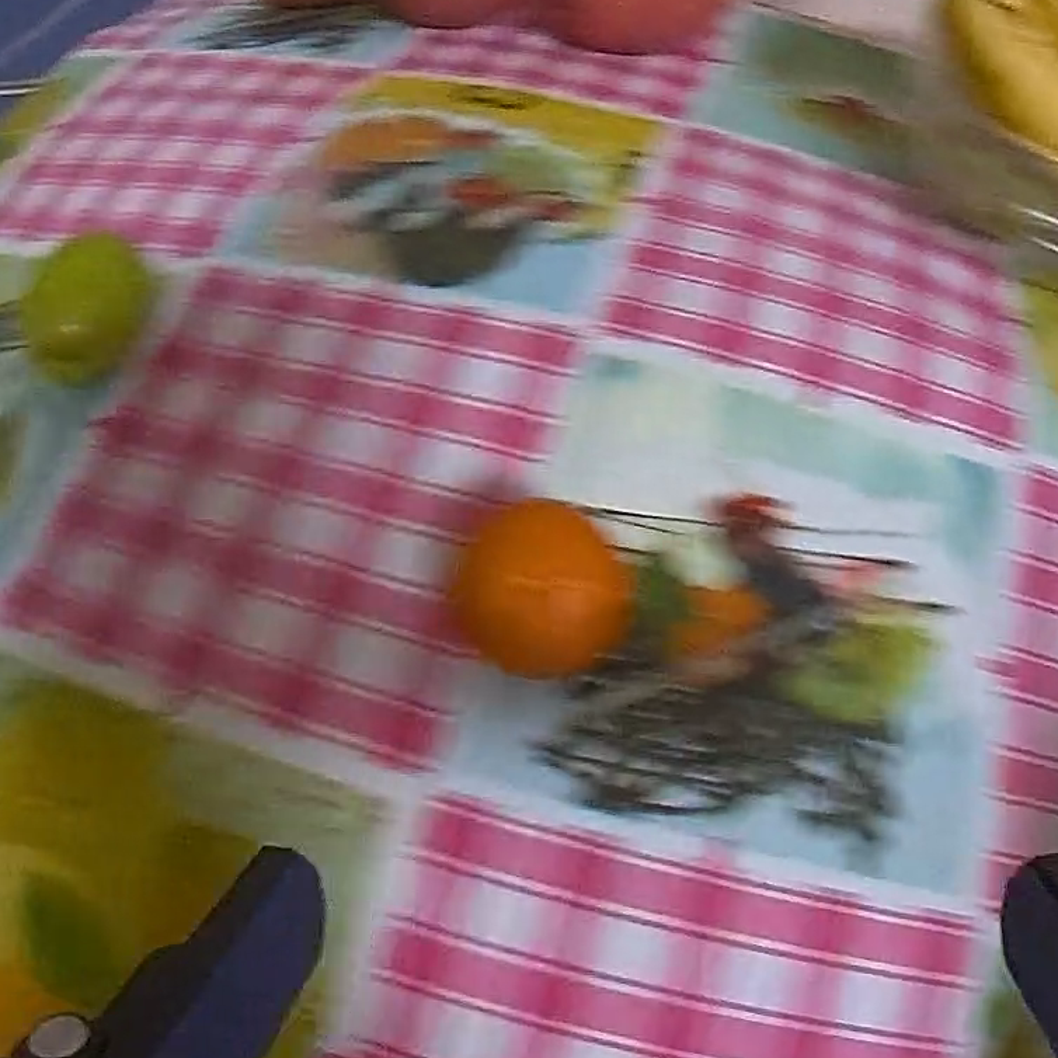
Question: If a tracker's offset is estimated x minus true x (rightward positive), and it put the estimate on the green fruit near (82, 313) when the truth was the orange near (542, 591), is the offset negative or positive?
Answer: negative

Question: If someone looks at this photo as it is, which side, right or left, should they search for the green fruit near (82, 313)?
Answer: left

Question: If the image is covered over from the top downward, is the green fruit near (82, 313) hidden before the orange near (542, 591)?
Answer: yes

